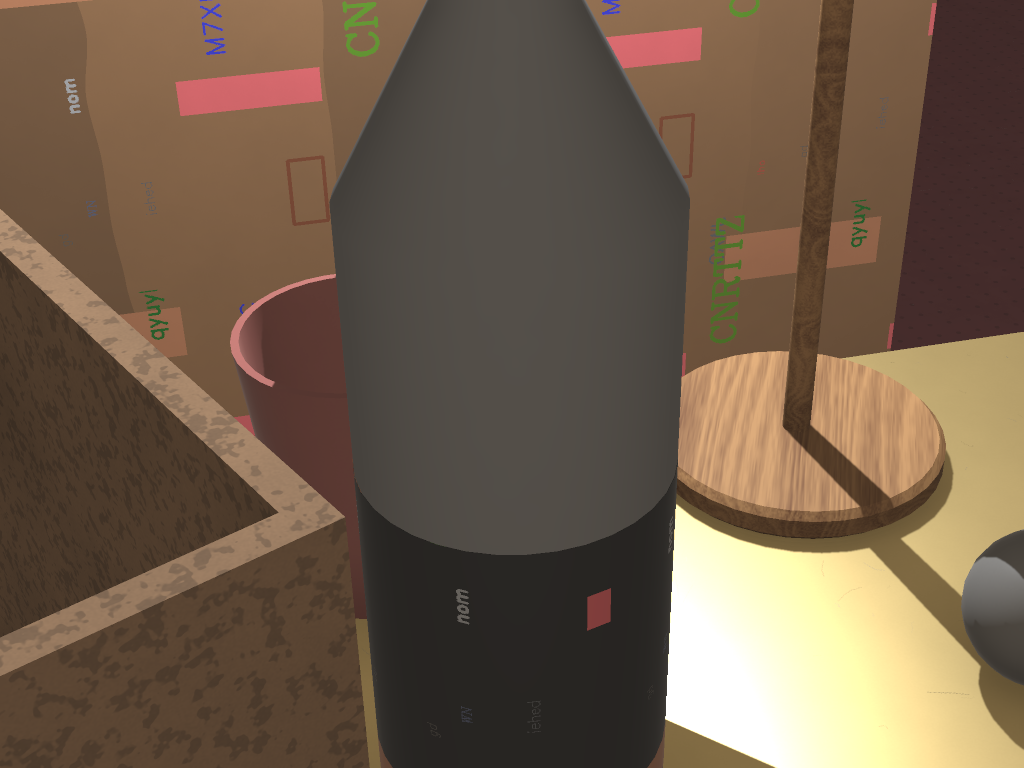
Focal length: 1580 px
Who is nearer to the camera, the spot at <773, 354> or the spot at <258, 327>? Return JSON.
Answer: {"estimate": "spot at <258, 327>"}
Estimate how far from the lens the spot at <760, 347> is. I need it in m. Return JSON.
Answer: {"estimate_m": 1.192}
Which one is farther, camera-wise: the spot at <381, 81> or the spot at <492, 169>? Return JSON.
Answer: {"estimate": "spot at <381, 81>"}
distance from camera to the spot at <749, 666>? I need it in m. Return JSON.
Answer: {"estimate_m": 0.578}
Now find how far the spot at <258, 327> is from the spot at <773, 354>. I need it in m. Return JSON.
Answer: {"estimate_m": 0.259}
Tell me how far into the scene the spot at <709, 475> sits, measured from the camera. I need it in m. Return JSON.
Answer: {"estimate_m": 0.653}
